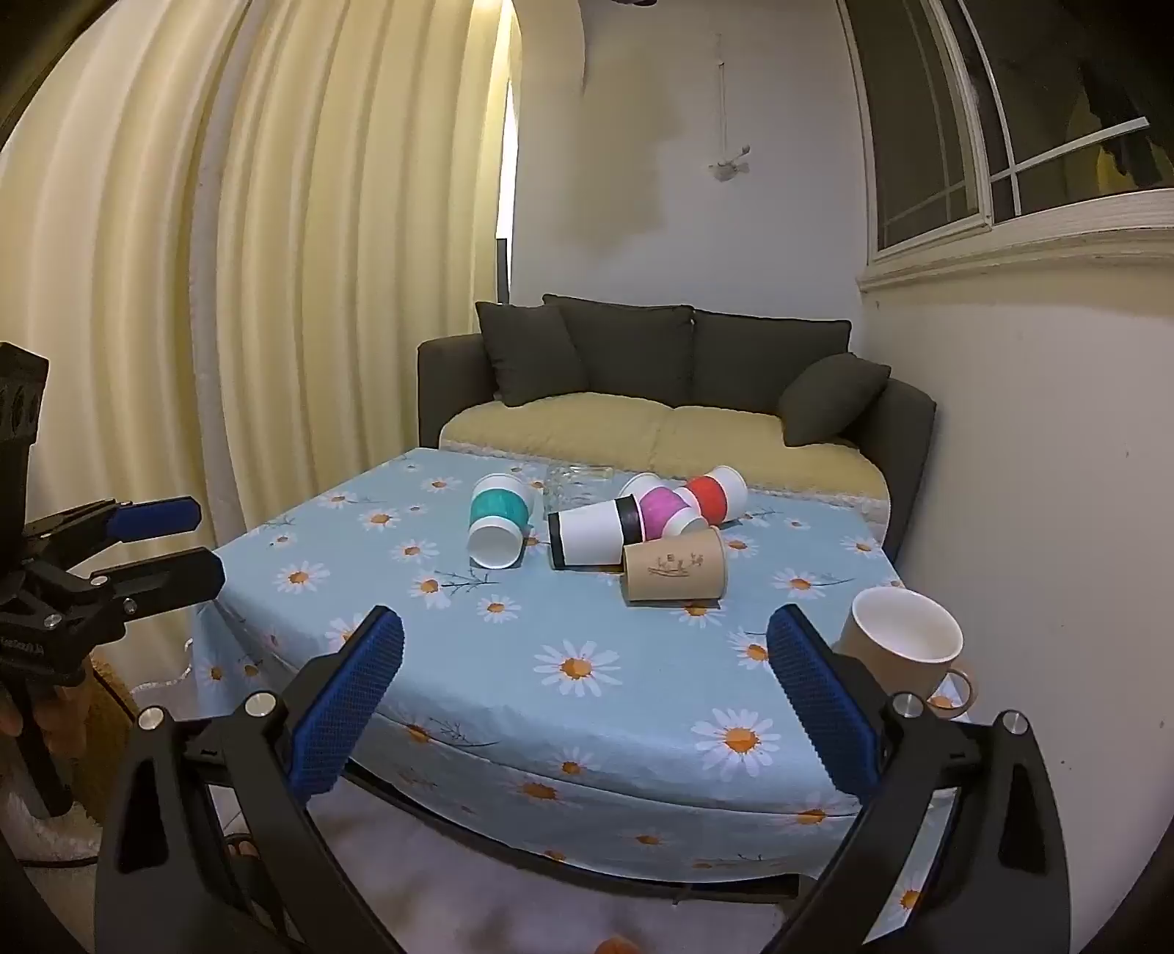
Question: Would the beige mug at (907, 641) be right of centre in a horizontally flipped copy of this image?
(A) yes
(B) no
Answer: (B)

Question: For someone looking through this camera's viewfinder, is the beige mug on their left or right?
(A) right
(B) left
Answer: (A)

Question: Compared with the beige mug, does the brown cup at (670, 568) need the focus ring turned more toward infinity?
(A) no
(B) yes
Answer: (B)

Question: Should the photographer's focus distance for the beige mug be set farther or nearer compared with that for the brown cup?
(A) nearer
(B) farther
Answer: (A)

